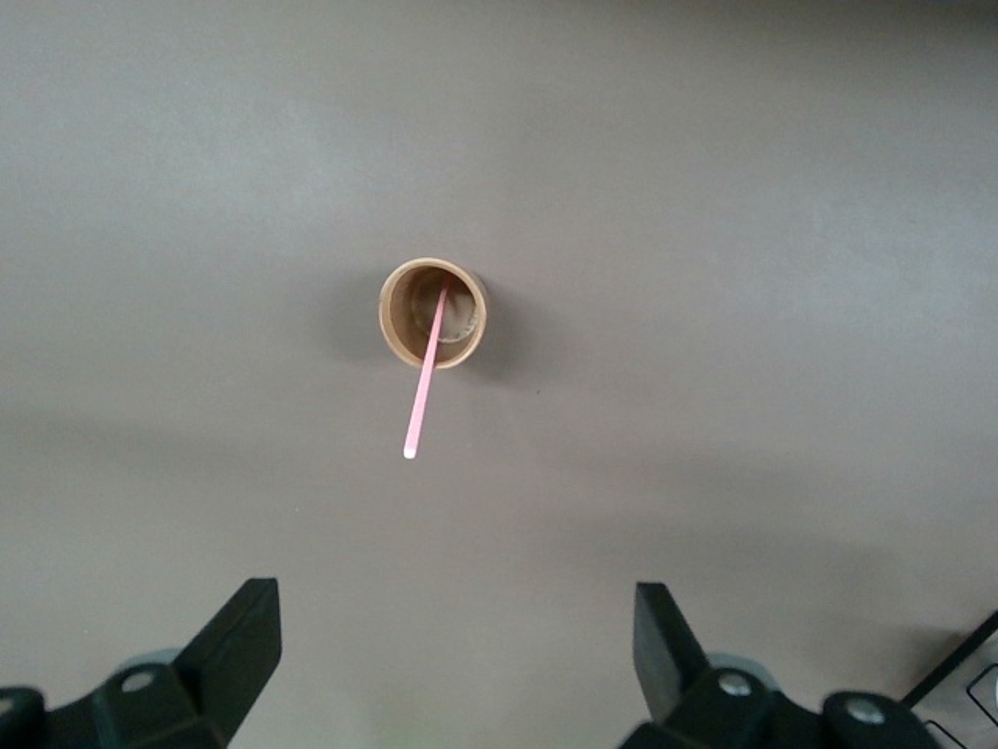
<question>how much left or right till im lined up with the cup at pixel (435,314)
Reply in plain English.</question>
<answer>Looks like 4.3 centimetres to the left.</answer>
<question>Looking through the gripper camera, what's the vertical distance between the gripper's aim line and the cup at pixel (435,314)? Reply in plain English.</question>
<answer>I'd say 7.2 centimetres up.</answer>
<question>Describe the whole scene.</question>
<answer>The camera looks down on a plain grey surface that is mostly empty. Near the middle is a round, tan, open-topped container with a slim pink stick poking out over its rim. Two dark gripper fingers reach in from the lower corners, and part of a black-edged object shows at the lower right.</answer>
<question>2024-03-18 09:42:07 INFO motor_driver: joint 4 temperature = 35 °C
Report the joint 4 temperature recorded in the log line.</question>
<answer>The log line gives a joint 4 temperature of 35 °C.</answer>
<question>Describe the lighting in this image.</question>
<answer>Dim and fairly soft, with faint shadows</answer>
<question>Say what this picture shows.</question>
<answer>A light brown cup with a thin pink stick leaning in it stands on a plain grey surface, with black gripper fingers at the bottom of the view.</answer>
